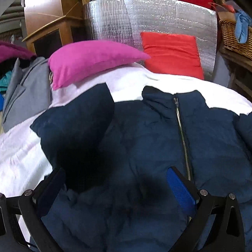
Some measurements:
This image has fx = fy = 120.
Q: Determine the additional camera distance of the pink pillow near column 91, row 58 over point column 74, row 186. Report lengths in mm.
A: 200 mm.
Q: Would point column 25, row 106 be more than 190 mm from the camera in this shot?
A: Yes.
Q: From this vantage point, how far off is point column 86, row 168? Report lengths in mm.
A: The camera is 177 mm from point column 86, row 168.
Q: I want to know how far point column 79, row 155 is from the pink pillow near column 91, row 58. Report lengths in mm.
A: It comes to 339 mm.
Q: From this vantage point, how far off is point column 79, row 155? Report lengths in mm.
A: Approximately 154 mm.
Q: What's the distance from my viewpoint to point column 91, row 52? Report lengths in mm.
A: Around 345 mm.
